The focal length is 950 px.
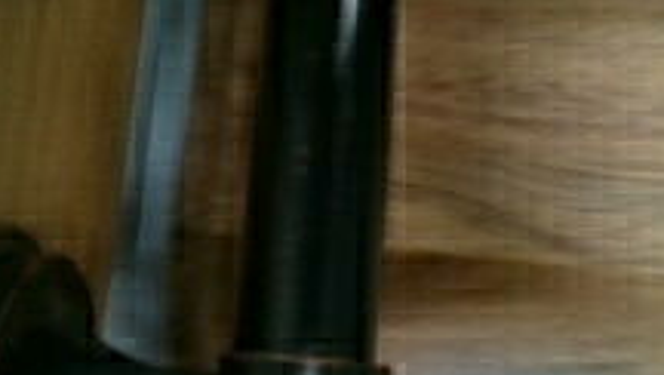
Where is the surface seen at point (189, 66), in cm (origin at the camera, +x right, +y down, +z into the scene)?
(-3.4, -2.9, 22.3)

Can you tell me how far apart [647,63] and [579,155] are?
0.027 m

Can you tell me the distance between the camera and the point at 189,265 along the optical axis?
0.698 ft

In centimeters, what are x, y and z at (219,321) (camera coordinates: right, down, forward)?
(-2.5, 3.0, 20.9)

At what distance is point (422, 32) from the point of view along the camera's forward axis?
22.1 cm

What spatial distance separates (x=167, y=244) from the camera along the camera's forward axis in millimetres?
214

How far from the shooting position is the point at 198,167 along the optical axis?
21.7cm

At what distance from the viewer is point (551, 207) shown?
0.211 metres

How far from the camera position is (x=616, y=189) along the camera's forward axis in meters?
0.211

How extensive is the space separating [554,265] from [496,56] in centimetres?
5.0

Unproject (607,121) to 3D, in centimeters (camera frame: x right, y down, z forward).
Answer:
(6.2, -1.5, 21.4)

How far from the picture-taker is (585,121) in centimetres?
21.5

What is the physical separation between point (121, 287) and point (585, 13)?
12.4cm

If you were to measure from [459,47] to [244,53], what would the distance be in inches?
1.98

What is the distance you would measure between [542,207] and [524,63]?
34mm

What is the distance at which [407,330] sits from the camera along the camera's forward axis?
0.680 feet

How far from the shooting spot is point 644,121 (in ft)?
0.701
